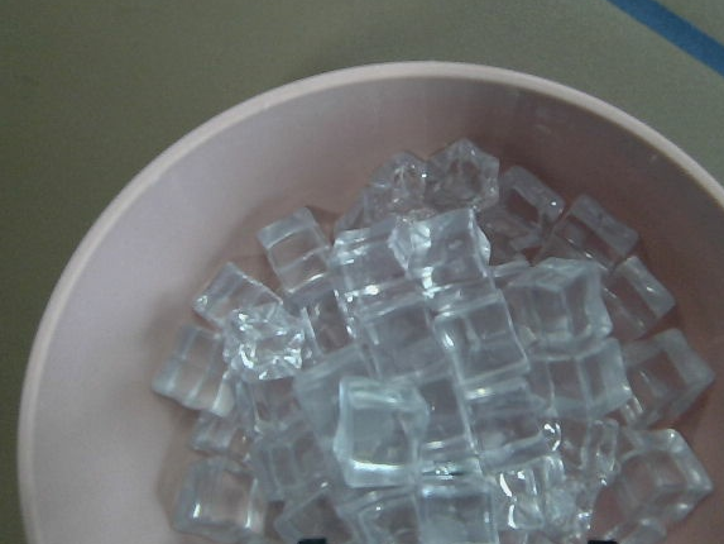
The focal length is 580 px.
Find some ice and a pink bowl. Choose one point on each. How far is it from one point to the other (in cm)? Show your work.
Ice: at (670, 375), depth: about 18.4 cm
Pink bowl: at (105, 456), depth: about 17.2 cm
Offset in the image plane: about 17.3 cm
Depth offset = 18.4 - 17.2 = 1.2 cm
Straight-line distance = sqrt(offset in the image plane^2 + depth offset^2) = sqrt(17.3^2 + 1.2^2) = 17.3 cm
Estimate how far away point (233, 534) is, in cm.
19.4
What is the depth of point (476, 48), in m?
0.232
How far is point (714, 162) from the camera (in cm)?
23.6
